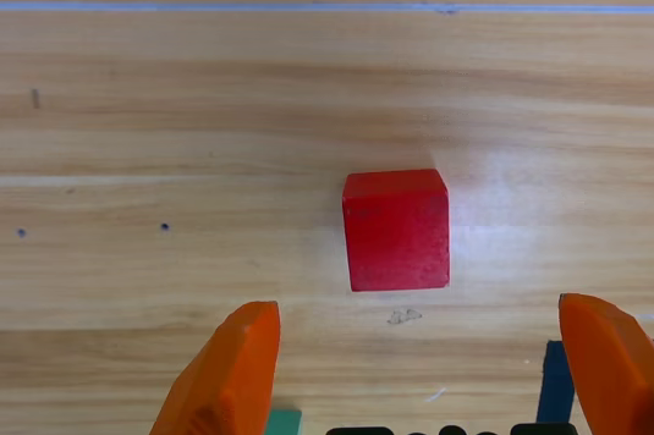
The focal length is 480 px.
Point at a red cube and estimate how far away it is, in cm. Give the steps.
Position in the image: (395, 210)
Opposite edges: (346, 232), (447, 228)
Apparent size = sqrt((447 - 346)^2 + (232 - 228)^2) = 101 px
True size ≈ 3.9 cm
Depth = focal length * true size / apparent size = 480 * 3.9 / 101 = 18.5 cm
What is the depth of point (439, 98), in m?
0.202
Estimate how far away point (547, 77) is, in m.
0.200
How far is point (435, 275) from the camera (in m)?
0.193
